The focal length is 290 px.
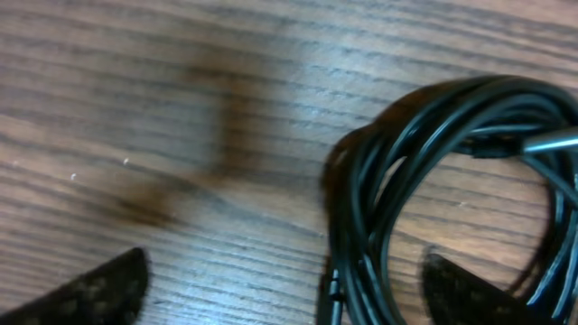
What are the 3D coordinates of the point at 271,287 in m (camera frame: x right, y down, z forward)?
(-0.008, 0.052, 0.123)

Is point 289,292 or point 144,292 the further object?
point 289,292

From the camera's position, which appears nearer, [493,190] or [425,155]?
[425,155]

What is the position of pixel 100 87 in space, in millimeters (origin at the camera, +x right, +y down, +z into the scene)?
(-67, -27, 103)

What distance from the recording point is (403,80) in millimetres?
113

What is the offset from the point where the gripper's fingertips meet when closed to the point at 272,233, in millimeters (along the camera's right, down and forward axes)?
(-6, -5, 23)

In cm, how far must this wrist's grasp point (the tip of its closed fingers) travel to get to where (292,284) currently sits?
3.3

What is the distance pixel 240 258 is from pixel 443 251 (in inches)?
3.44

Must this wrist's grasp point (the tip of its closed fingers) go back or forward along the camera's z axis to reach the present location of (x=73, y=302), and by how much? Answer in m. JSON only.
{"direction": "back", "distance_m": 0.032}

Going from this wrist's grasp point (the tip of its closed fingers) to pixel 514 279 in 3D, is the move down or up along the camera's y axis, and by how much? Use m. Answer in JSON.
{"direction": "down", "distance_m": 0.020}

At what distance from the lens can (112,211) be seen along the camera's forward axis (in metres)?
0.111

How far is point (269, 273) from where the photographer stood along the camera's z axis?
12.1cm

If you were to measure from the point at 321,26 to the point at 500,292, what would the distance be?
9.6 cm

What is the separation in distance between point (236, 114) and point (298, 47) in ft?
0.110

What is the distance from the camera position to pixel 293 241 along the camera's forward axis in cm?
12.0

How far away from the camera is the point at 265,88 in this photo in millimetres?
108

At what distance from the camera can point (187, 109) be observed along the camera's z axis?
10.7cm

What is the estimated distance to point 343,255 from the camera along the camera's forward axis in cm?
10.6

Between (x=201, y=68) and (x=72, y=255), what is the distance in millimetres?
88

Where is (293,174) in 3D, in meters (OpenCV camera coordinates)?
(0.001, 0.005, 0.115)

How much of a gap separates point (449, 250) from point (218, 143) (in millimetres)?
108

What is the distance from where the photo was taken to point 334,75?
11.0cm

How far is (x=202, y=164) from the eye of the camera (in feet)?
0.365

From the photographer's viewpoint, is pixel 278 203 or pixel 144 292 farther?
pixel 278 203

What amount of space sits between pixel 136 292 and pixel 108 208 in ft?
0.131
